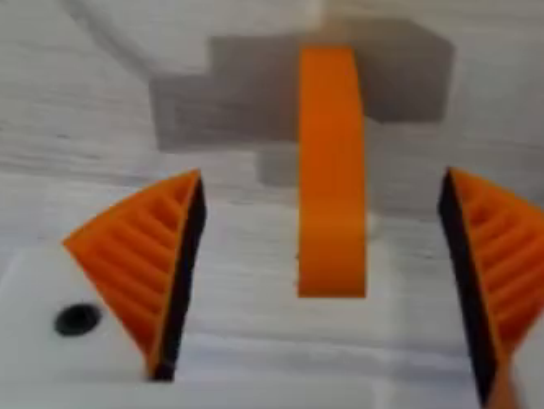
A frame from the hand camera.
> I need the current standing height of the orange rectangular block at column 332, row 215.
~8.9 cm
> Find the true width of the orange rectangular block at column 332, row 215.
~1.9 cm
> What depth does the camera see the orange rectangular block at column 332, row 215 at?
~16.9 cm
